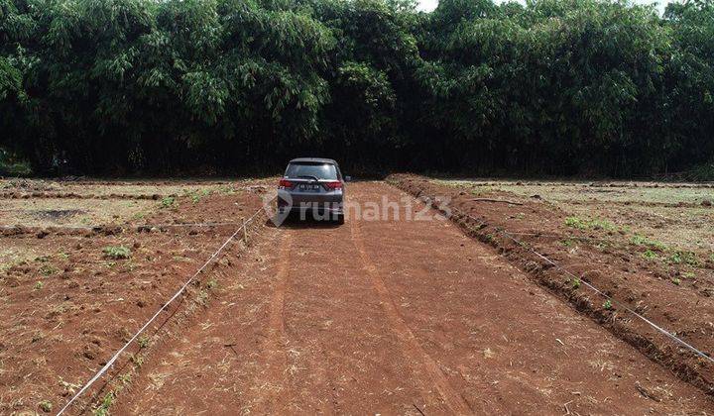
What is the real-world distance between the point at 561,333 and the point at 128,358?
4436 mm

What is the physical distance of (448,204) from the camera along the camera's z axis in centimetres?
1457

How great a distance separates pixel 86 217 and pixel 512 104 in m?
19.2

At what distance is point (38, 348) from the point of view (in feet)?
15.0

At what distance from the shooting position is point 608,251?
8688 millimetres

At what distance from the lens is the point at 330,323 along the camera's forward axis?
5.86 m

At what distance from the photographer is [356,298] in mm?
6781

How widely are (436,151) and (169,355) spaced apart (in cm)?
2420

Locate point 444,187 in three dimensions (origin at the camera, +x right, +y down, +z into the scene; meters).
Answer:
(3.08, -0.71, 18.36)

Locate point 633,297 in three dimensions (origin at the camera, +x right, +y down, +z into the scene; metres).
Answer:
(3.32, 1.08, 6.29)

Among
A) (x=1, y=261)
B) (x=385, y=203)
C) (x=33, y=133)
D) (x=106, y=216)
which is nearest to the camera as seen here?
(x=1, y=261)

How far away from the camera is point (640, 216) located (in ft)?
44.8

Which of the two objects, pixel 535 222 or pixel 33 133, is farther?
pixel 33 133

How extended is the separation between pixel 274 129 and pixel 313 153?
3.15 metres

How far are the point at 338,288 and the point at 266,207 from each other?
259 inches

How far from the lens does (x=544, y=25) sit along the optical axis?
25703 mm

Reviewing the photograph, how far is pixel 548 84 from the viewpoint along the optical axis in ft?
82.3

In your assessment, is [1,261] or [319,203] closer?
[1,261]

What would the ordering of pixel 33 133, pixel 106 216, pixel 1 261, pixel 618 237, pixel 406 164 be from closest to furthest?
pixel 1 261
pixel 618 237
pixel 106 216
pixel 33 133
pixel 406 164

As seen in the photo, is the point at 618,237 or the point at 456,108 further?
the point at 456,108

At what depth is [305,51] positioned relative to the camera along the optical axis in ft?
76.6

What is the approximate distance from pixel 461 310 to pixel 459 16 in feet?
80.4

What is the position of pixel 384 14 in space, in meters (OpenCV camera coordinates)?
(1.35, -9.59, 25.91)
